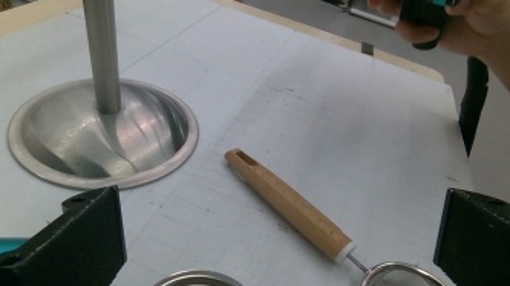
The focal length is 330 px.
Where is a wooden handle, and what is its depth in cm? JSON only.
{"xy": [290, 204], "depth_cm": 23.8}
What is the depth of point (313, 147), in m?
0.319
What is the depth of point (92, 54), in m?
0.234
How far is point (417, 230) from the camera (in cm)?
26.9
